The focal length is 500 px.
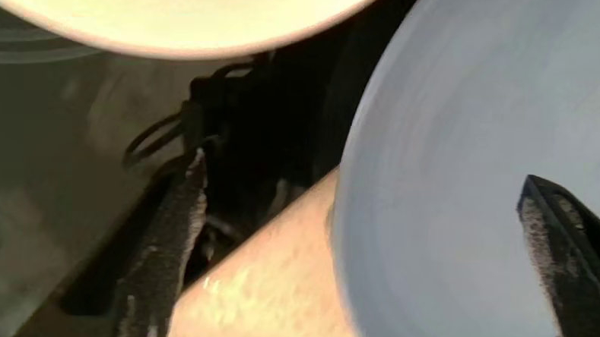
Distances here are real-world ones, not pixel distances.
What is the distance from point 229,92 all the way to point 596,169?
13.5cm

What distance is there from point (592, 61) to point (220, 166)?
13.1 centimetres

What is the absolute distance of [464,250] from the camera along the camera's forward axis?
183mm

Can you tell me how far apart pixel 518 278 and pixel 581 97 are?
72mm

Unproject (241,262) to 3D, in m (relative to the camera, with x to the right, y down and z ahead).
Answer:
(-0.020, 0.033, 0.173)

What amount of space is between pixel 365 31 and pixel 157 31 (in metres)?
0.074

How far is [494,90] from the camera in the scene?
16.6cm

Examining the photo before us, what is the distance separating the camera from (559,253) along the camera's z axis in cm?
9.7

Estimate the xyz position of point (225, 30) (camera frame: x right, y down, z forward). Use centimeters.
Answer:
(-1.6, -2.9, 10.7)

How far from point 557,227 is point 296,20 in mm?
69

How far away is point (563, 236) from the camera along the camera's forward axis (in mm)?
97

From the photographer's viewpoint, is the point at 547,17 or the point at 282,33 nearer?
the point at 282,33

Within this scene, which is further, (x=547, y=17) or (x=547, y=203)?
(x=547, y=17)

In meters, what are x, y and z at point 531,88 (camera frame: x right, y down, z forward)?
(0.079, -0.027, 0.168)

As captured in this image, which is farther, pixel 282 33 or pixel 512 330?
pixel 512 330

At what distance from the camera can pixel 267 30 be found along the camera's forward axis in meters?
0.106

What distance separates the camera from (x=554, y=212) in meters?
0.102

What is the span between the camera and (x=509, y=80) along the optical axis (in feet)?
0.543

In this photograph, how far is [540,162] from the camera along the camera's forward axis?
0.577 feet

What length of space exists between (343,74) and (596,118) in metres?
0.093

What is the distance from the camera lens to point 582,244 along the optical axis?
0.092 meters
